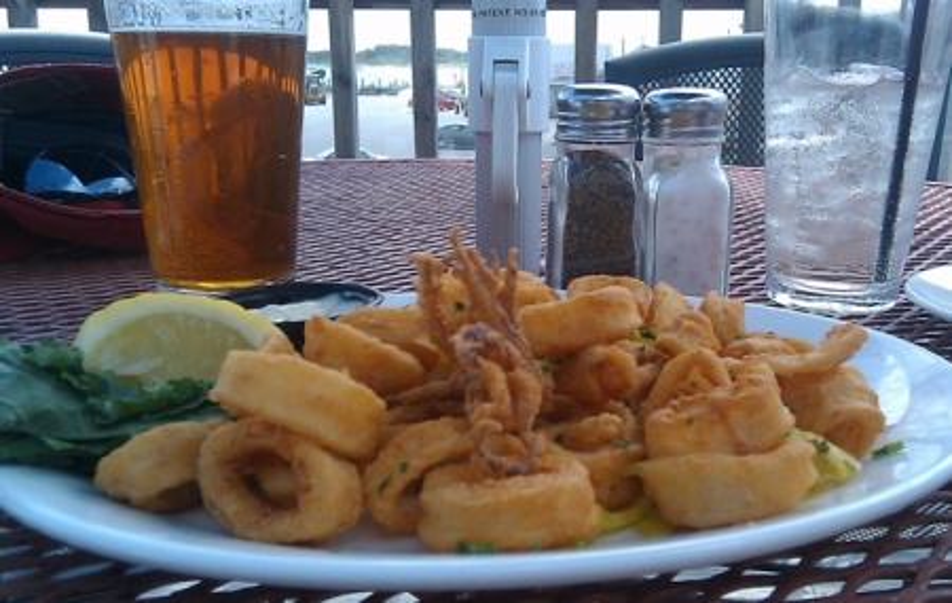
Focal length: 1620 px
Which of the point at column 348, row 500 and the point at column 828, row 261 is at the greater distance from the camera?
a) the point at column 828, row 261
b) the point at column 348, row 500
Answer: a)
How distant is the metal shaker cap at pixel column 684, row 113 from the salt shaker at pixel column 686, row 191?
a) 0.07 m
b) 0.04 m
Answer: b)
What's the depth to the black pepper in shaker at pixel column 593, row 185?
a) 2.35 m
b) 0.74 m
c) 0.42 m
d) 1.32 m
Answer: b)
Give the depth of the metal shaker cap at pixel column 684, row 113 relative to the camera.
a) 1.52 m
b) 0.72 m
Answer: b)
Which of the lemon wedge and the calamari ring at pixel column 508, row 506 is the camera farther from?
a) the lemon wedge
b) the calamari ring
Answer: a)
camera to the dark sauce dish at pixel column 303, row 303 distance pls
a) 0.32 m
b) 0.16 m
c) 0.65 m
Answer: c)
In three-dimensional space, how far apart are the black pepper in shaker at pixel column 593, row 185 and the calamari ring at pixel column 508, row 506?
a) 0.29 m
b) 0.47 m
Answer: a)
